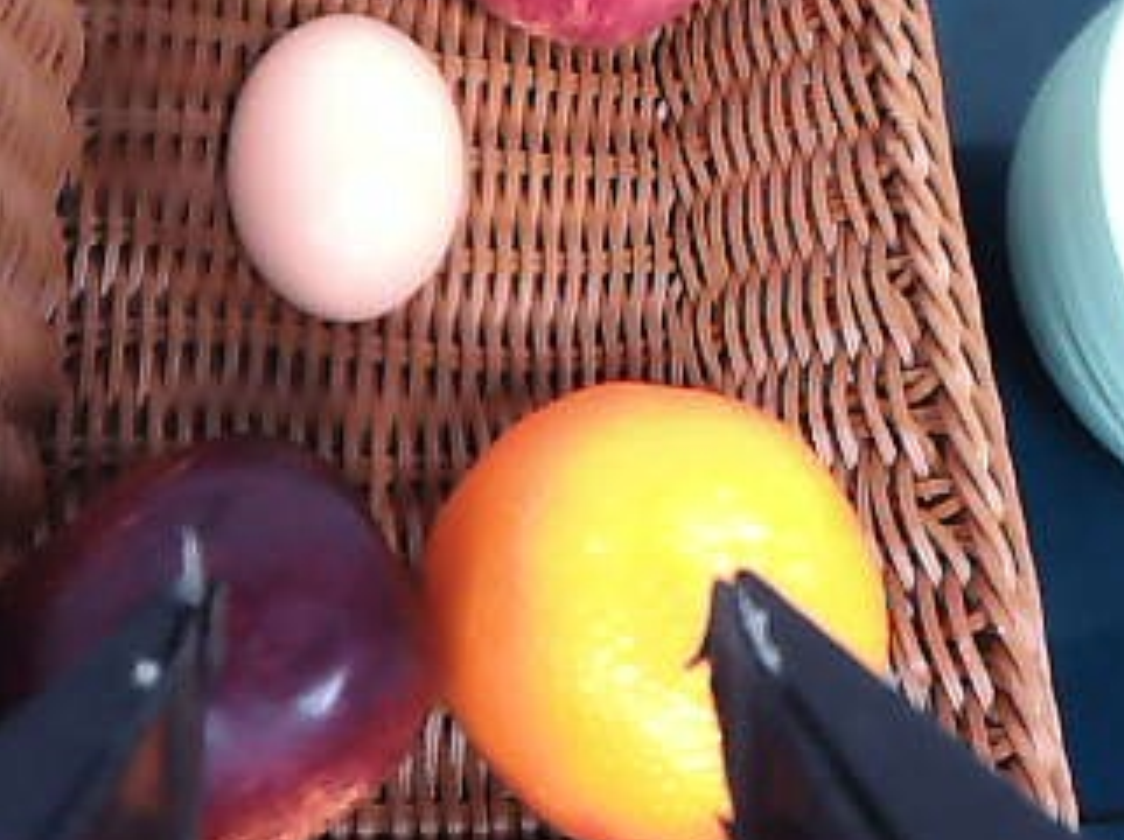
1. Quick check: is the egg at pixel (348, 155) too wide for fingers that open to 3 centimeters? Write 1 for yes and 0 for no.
1
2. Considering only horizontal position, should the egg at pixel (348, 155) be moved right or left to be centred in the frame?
right
